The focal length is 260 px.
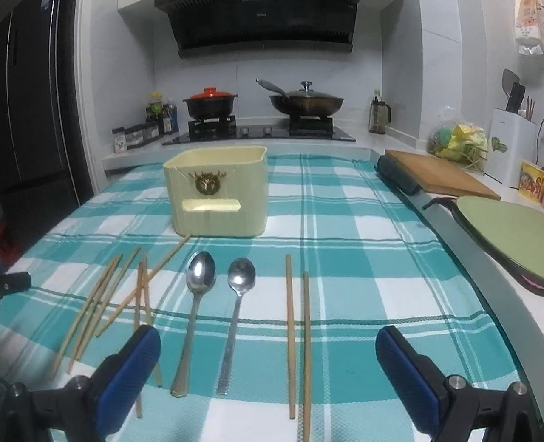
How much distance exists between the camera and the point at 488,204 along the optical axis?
1.245 feet

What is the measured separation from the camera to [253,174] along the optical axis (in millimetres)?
382

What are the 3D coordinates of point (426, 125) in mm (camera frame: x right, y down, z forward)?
(596, -387, 836)

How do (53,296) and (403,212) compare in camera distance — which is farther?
(403,212)

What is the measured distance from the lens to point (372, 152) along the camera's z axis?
812 millimetres

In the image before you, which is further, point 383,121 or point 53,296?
point 383,121

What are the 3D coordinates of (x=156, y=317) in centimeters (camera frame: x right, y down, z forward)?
(-13.4, 11.0, 26.7)

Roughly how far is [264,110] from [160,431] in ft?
4.67

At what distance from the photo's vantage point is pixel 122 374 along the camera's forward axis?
6.8cm

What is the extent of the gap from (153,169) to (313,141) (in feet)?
1.86

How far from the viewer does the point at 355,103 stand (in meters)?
1.27

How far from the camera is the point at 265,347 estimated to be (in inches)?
9.30

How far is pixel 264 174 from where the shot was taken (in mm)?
408

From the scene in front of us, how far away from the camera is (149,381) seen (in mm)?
191

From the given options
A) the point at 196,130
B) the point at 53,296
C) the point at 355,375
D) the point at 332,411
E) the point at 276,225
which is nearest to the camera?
the point at 332,411

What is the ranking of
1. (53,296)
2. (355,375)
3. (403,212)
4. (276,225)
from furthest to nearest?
(403,212) > (276,225) > (53,296) > (355,375)

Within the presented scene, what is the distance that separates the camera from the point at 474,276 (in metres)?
0.28

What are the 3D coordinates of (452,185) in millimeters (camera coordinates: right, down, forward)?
(370, -82, 442)

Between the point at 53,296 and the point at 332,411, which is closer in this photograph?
the point at 332,411

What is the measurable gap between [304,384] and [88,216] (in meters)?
0.61

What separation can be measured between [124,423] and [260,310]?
0.629ft

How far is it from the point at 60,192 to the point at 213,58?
1024 millimetres

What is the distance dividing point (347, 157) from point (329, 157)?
0.06 metres
